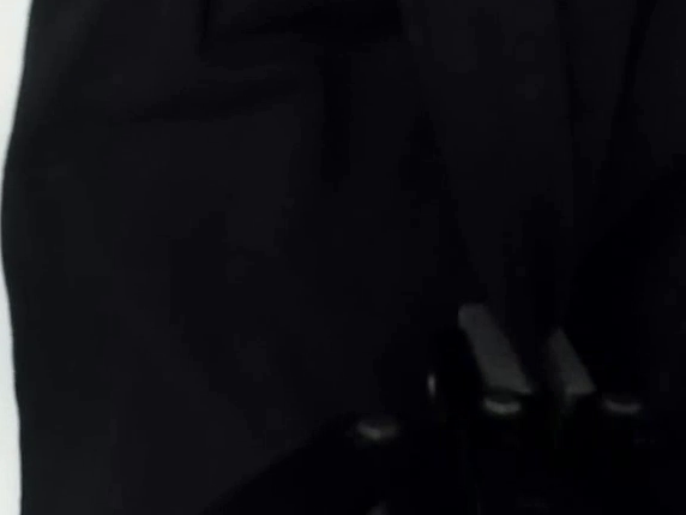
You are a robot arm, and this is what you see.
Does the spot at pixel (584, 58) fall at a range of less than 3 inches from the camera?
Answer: No
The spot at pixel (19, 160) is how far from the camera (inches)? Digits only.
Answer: 8.4
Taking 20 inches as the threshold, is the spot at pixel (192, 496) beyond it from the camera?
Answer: No
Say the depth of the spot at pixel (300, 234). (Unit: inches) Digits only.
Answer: 7.9
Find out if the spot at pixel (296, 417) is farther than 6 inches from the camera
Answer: Yes
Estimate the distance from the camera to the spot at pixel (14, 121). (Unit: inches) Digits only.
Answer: 8.3
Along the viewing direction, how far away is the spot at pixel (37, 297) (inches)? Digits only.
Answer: 8.8
